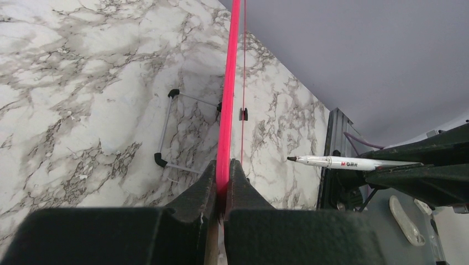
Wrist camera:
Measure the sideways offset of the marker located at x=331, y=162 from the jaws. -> Right by 8 centimeters.
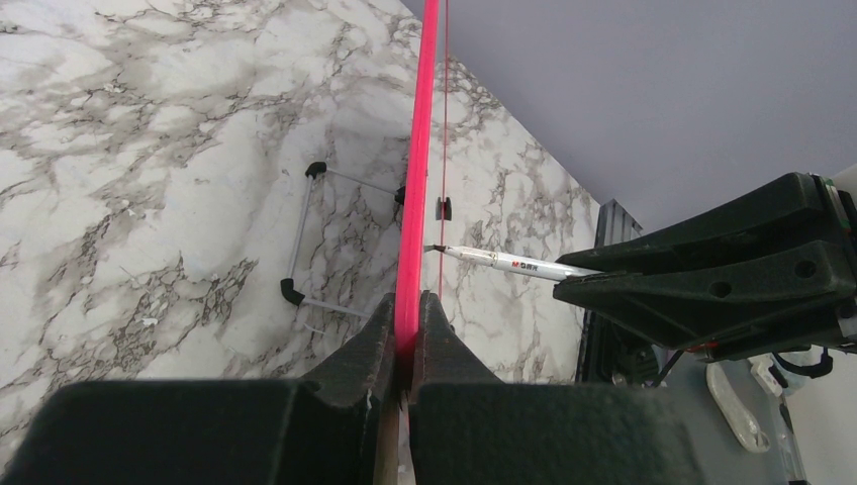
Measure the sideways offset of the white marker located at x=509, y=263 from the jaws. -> Right by 5 centimeters.
